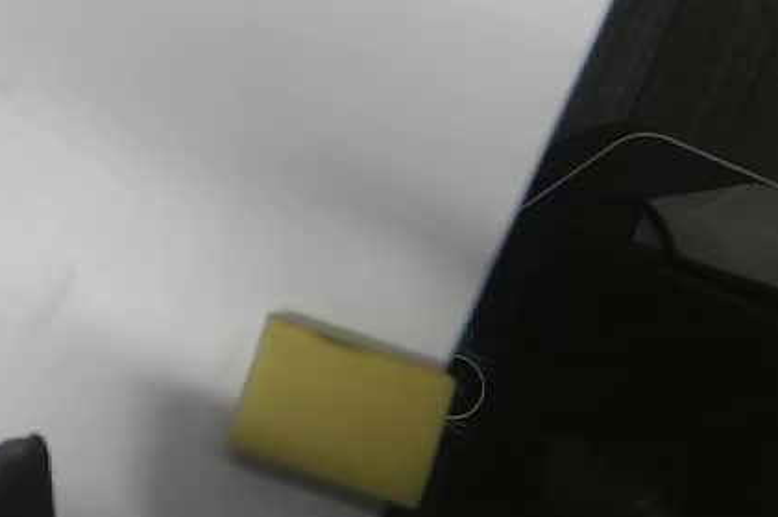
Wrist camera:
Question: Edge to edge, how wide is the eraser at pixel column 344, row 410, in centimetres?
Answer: Around 3.1 centimetres

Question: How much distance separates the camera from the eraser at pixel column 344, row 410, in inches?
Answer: Around 5.6 inches

